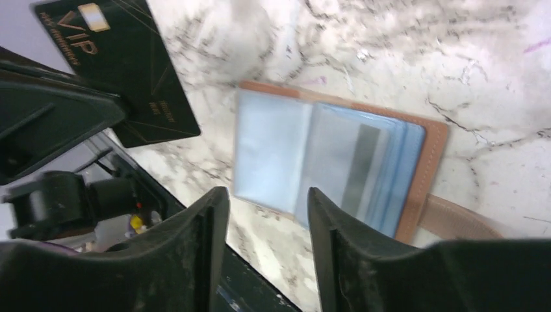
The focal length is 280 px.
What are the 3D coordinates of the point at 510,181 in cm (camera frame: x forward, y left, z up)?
(13.5, -11.3, -1.1)

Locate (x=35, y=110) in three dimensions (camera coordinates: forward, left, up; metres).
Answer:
(0.149, 0.129, 0.025)

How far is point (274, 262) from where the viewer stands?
26.3cm

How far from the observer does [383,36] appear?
165 mm

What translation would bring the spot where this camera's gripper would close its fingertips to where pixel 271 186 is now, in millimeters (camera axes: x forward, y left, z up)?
(89, -1, -5)

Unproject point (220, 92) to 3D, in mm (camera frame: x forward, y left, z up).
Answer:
(278, 56, 64)

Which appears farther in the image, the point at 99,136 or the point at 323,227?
the point at 99,136

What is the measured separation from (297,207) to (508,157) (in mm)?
140

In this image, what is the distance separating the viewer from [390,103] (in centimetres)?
16.8

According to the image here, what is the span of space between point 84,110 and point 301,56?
143 millimetres

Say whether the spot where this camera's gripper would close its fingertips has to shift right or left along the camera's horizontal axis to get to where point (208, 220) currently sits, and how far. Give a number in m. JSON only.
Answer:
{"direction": "left", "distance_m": 0.020}

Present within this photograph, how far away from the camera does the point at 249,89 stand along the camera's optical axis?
0.811 feet

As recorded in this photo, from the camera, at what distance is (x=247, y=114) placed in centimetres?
25.1

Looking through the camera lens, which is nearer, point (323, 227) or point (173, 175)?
point (323, 227)

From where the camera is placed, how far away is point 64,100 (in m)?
0.149

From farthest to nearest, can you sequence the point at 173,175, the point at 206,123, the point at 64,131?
the point at 173,175
the point at 206,123
the point at 64,131

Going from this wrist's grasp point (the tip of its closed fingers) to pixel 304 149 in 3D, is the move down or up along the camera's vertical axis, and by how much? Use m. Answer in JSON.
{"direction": "up", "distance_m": 0.025}

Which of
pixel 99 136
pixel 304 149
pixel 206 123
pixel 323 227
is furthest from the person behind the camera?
pixel 99 136

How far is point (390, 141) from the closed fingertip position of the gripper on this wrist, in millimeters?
80

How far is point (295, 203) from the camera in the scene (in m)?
0.229

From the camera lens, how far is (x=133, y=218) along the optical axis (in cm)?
49.7

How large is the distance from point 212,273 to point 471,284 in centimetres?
9.8

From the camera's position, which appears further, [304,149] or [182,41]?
[182,41]

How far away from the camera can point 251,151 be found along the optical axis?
0.247 metres

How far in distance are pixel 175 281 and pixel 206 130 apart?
9.68 inches

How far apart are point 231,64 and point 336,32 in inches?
4.38

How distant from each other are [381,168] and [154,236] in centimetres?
13.7
